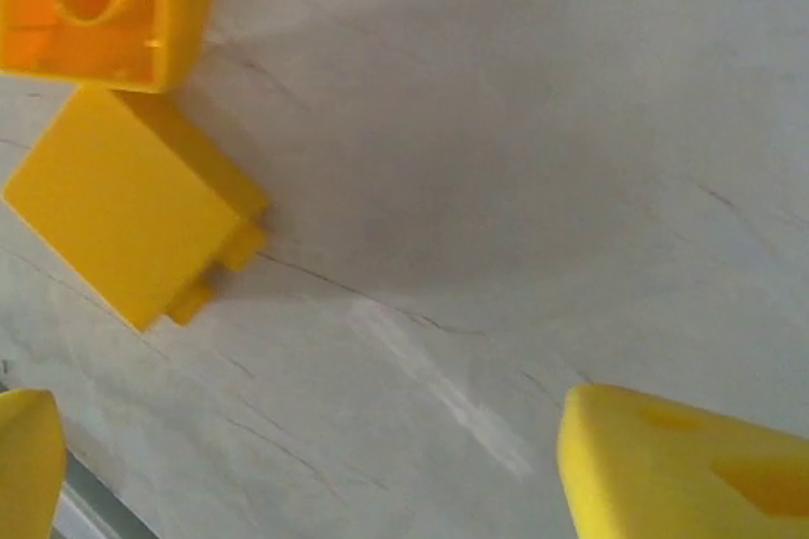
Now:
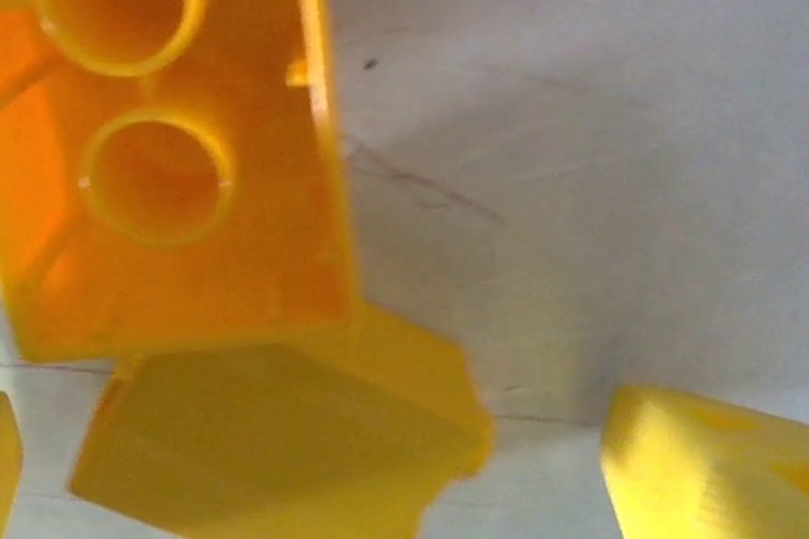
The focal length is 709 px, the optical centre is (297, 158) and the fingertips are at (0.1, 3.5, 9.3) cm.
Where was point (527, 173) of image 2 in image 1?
[326, 79]
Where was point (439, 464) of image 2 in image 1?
[207, 234]
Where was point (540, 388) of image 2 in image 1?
[316, 248]
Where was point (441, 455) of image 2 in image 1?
[209, 227]
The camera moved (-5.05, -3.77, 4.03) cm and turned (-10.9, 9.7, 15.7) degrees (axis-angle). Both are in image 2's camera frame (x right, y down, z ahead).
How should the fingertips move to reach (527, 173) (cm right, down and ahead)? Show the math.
Match in image 1: (326, 79)
Lens distortion: small
Corrected for the turn = (326, 79) rotated by (10.9, -9.7, -15.7) degrees = (162, -51)
Parallax in x = 162 - 527 = -365 px
Pixels from centre = 162 - 297 = -135 px
Depth = (focal length × move right - pixels from centre × move ahead) / parallax = (709 × (-5.05) - (-135) × 4.03) / (-365) = (-3580.45 - (-544.05)) / (-365) = -3036.4 / (-365) = 8.3 cm
Right of the camera = (x - centre x) × depth / focal length = (527 - 297) × 8.3 / 709 = 2.7 cm
Down from the camera = (y - centre y) × depth / focal length = (173 - 158) × 8.3 / 709 = 0.2 cm
From the fingertips = (right, down, depth) - fingertips = (2.7, 0.2, 8.3) - (0.1, 3.5, 9.3) = (2.6, -3.3, -1.0) cm
Between the fingers? no
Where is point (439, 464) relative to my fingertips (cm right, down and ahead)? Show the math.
Match in image 1: (207, 234)
Lens distortion: small
Corrected for the turn = (207, 234) rotated by (10.9, -9.7, -15.7) degrees = (90, 139)
Parallax in x = 90 - 439 = -349 px
Pixels from centre = 90 - 297 = -207 px
Depth = (focal length × move right - pixels from centre × move ahead) / parallax = (709 × (-5.05) - (-207) × 4.03) / (-349) = (-3580.45 - (-834.21)) / (-349) = -2746.24 / (-349) = 7.9 cm
Right of the camera = (x - centre x) × depth / focal length = (439 - 297) × 7.9 / 709 = 1.6 cm
Down from the camera = (y - centre y) × depth / focal length = (464 - 158) × 7.9 / 709 = 3.4 cm
From the fingertips = (right, down, depth) - fingertips = (1.6, 3.4, 7.9) - (0.1, 3.5, 9.3) = (1.5, -0.1, -1.4) cm
Between the fingers? yes
